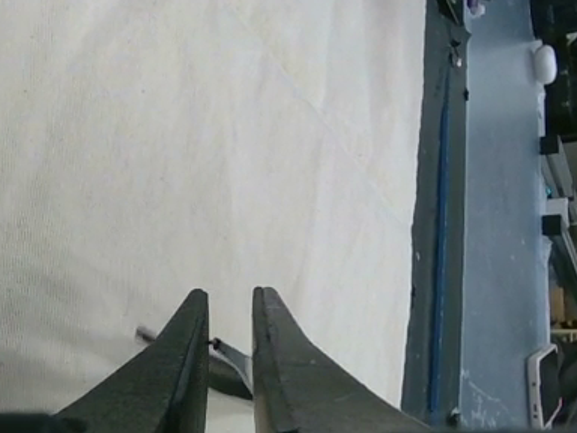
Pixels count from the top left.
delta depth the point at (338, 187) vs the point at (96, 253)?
14.5 cm
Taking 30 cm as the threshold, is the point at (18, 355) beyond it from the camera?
No
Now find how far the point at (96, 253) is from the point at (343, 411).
11.3 cm
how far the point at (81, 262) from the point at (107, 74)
5.5 cm
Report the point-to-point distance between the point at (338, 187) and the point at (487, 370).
32.0 cm
